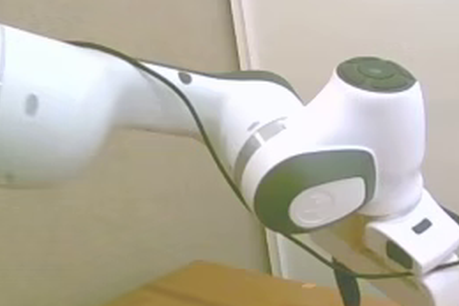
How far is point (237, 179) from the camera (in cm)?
60.0
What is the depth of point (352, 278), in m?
0.79
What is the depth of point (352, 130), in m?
0.57
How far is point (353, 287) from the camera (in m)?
0.80
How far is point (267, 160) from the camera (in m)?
0.56
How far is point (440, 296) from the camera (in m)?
0.65
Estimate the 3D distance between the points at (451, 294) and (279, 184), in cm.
21.4
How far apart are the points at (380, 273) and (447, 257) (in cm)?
9.2
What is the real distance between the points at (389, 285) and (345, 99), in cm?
22.8
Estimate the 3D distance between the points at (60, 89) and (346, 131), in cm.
23.2
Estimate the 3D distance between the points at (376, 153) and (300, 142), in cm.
6.9
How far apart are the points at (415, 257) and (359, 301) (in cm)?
20.9
